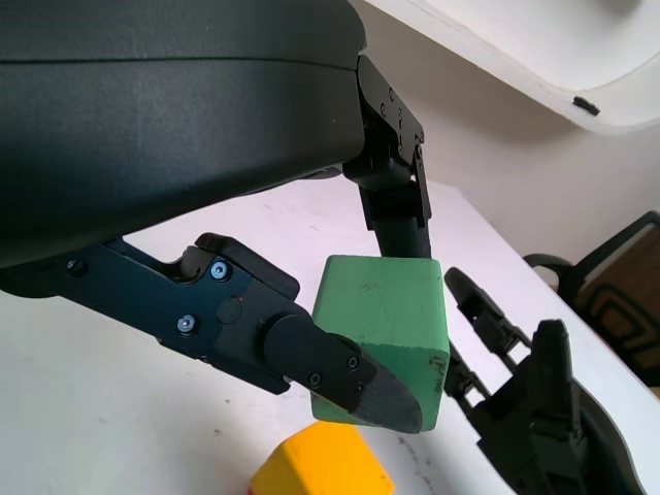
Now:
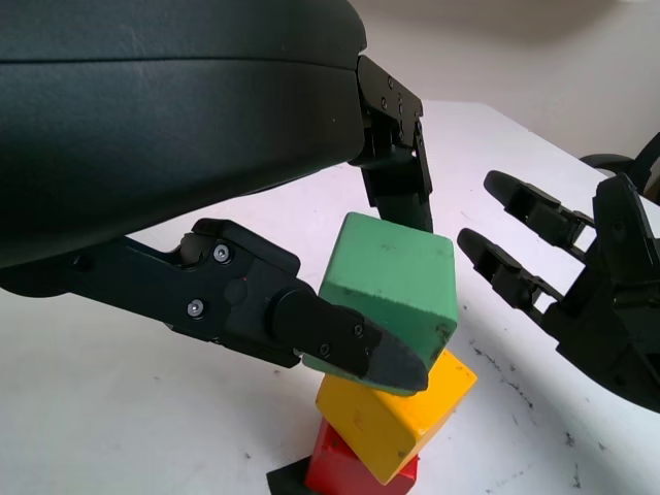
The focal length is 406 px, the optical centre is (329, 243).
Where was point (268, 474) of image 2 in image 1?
out of view
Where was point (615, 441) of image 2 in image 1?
out of view
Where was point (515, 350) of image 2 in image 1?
[434, 443]
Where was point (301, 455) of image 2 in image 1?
out of view
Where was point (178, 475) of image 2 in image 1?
out of view
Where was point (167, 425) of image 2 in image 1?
[105, 471]
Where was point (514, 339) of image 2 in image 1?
[435, 433]
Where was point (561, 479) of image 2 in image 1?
out of view
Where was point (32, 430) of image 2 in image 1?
out of view
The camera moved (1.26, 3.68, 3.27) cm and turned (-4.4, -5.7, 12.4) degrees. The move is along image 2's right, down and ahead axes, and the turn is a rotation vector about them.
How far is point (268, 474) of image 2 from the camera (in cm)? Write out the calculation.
Same point in image 1: out of view, so can't triangulate
Depth by eye ≈ 21.6 cm
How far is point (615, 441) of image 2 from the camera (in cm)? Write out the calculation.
Same point in image 1: out of view, so can't triangulate
Depth by eye ≈ 27.1 cm
